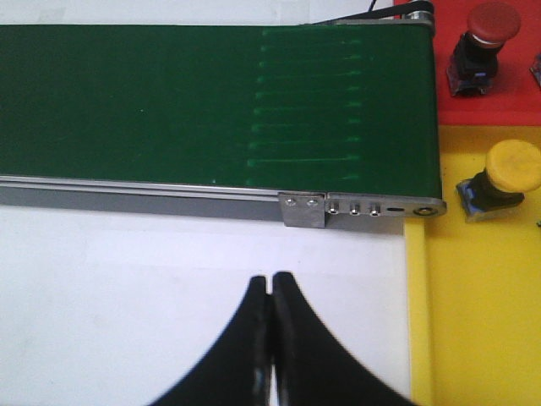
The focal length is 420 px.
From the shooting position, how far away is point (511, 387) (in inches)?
11.40

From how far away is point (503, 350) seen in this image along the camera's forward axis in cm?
29.9

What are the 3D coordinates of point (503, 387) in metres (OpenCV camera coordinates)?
(0.163, 0.135, 0.290)

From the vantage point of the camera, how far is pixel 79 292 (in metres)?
0.355

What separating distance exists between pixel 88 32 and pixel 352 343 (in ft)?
1.121

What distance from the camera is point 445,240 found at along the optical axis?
335 millimetres

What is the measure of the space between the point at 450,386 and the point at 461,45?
26.9cm

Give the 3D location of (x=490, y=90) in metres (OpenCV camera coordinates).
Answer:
(0.202, -0.093, 0.381)

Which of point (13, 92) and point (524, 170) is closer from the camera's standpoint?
point (524, 170)

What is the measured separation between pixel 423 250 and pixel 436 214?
0.107 ft

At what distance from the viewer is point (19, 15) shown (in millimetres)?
497

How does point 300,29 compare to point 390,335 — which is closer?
point 390,335

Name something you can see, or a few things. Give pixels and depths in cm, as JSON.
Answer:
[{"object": "green belt", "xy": [170, 101], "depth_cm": 33.4}, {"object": "red tray", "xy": [507, 94], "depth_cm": 37.8}, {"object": "yellow button", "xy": [503, 179], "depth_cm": 27.2}, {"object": "red button", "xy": [482, 38], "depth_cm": 32.0}, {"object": "yellow tray", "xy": [473, 288], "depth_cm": 31.8}]

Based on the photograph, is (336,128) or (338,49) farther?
(338,49)

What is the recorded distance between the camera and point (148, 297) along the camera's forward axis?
347 millimetres

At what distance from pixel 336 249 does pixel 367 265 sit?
2.8cm

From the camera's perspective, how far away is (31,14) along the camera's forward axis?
49.5 cm

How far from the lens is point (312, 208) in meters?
0.308
